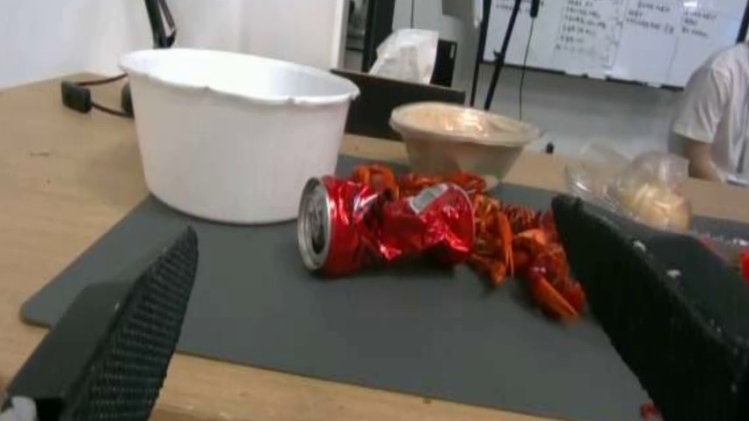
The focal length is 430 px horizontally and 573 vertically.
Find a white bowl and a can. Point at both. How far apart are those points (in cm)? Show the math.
White bowl: at (236, 132), depth ≈ 32.8 cm
Can: at (386, 223), depth ≈ 31.4 cm
Gap in the image plane ≈ 12.5 cm
Depth gap = 32.8 − 31.4 = 1.4 cm
Total distance = √(gap in the image plane² + depth gap²) = √(12.5² + 1.4²) = 12.6 cm
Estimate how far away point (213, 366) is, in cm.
22.0
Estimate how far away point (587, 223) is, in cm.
10.3
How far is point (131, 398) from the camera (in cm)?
8.5
